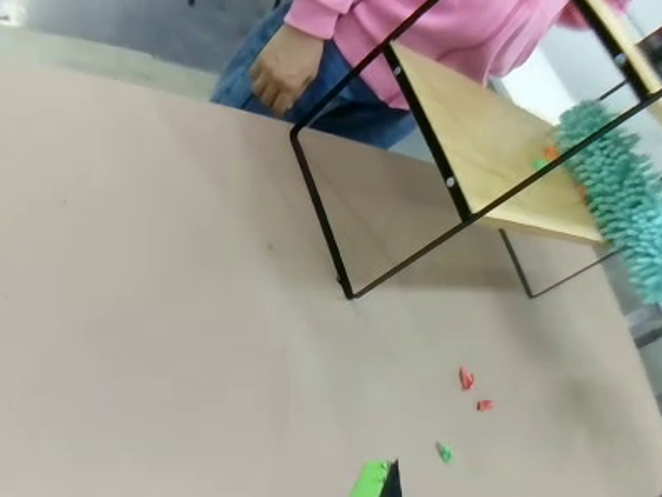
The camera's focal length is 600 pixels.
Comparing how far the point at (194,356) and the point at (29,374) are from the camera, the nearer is the point at (29,374).
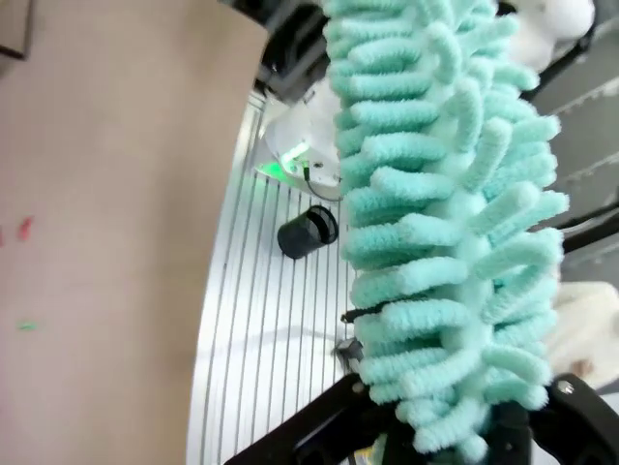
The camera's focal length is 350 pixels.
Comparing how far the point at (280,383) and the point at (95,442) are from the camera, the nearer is the point at (95,442).
